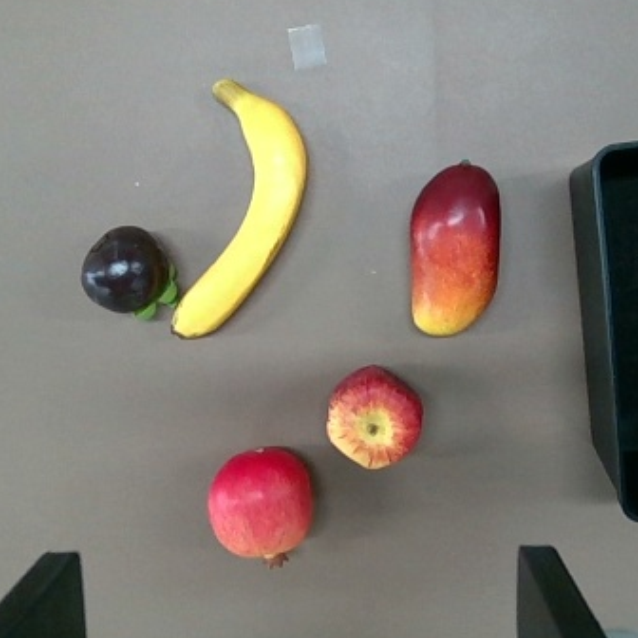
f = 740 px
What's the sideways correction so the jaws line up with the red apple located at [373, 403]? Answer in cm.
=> Just about 2.5 centimetres right.
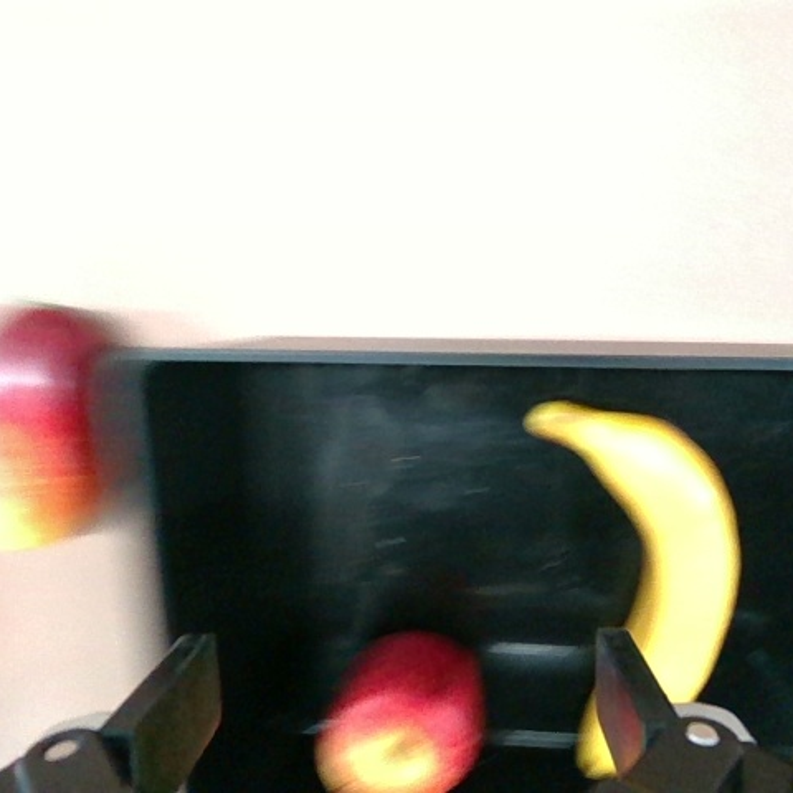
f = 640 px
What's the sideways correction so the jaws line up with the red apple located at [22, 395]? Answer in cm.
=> Just about 17.2 centimetres left.
